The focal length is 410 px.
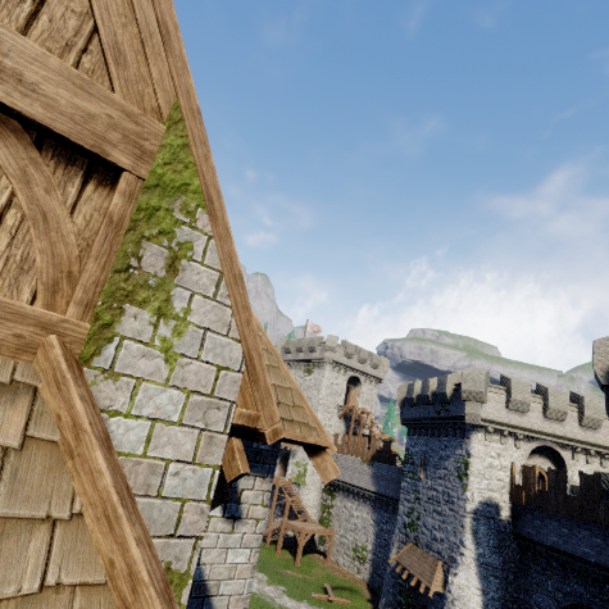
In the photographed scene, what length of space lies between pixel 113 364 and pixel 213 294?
2.28ft

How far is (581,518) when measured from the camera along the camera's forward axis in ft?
63.6

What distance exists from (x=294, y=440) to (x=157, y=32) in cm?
494

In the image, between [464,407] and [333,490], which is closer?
[464,407]

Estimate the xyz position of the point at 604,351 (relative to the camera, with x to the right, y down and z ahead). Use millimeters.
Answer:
(12010, 1905, 16447)

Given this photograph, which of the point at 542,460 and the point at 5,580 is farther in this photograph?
the point at 542,460

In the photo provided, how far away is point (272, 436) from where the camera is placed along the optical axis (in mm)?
2668

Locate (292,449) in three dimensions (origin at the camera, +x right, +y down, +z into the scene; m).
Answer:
(-1.40, 17.29, 49.13)

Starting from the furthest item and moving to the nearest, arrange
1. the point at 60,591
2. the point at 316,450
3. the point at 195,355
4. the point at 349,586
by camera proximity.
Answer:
the point at 349,586 → the point at 316,450 → the point at 195,355 → the point at 60,591

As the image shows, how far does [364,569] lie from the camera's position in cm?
3713

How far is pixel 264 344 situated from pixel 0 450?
519 cm

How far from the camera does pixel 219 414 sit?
8.04 feet

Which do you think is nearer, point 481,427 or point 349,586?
point 481,427

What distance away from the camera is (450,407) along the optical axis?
89.9 ft

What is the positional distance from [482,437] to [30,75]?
2772cm

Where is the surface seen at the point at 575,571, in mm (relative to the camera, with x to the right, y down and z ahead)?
(12816, 12649, 19577)

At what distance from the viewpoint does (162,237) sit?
7.72 ft

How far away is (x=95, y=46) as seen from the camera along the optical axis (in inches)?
92.0

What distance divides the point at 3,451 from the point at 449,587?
28.1 meters

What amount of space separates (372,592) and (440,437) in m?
16.3

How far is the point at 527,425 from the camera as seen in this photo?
25349 millimetres

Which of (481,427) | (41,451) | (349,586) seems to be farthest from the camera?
(349,586)

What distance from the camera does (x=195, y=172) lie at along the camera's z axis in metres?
2.54
